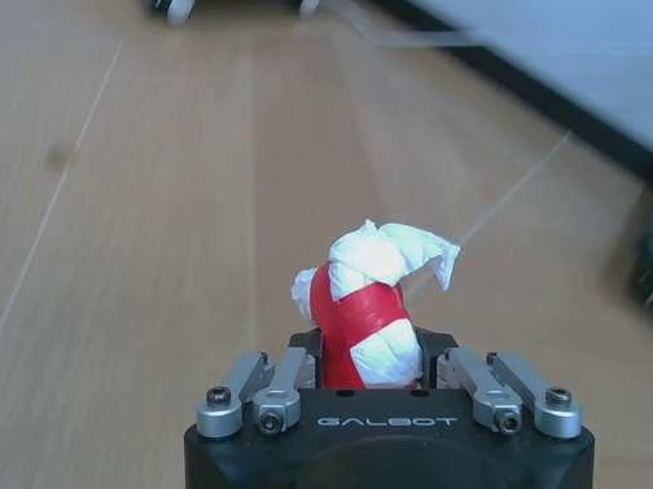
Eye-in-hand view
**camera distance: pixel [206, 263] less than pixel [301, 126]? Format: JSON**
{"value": true}

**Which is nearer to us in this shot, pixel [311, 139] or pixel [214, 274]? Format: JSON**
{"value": "pixel [214, 274]"}

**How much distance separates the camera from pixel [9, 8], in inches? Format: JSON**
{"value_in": 20.3}

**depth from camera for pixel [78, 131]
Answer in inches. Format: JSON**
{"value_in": 16.5}

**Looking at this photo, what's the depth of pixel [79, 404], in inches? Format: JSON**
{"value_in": 10.5}

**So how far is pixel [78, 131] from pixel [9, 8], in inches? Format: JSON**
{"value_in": 8.3}

